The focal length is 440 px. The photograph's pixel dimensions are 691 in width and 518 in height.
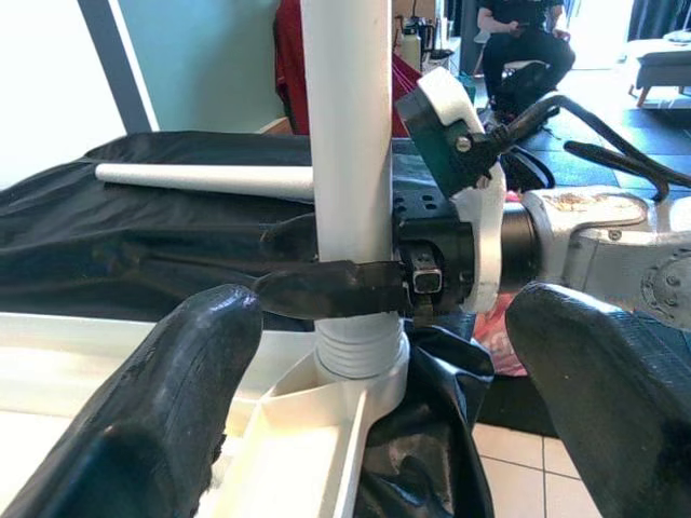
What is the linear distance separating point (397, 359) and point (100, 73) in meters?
0.906

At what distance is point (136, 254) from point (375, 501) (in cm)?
34.1

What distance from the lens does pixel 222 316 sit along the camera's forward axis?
0.084 metres

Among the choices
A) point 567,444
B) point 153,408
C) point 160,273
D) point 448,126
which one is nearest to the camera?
point 153,408

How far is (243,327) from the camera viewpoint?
0.090m

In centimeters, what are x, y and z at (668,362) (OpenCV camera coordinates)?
(4.7, 1.5, 6.3)

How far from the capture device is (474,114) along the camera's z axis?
197 millimetres

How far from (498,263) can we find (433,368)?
0.300 feet

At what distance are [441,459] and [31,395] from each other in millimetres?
245

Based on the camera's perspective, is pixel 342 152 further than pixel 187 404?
Yes

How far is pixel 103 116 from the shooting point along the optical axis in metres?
0.874

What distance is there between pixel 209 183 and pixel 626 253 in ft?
1.737

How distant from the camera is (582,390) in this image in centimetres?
7.7

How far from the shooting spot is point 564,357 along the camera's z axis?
0.273ft

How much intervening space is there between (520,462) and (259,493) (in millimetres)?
874

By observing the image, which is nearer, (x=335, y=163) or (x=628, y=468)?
(x=628, y=468)

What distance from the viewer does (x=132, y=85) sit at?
0.924 metres

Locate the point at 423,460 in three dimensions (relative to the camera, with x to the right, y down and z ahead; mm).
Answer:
(40, 107, 233)

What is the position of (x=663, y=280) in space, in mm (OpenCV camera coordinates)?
(144, 9, 199)

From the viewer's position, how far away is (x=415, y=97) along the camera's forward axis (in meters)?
0.201

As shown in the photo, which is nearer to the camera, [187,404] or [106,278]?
[187,404]

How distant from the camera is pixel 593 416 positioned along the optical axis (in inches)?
2.91

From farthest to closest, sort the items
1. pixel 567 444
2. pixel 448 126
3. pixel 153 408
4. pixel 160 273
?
pixel 160 273 > pixel 448 126 > pixel 567 444 > pixel 153 408
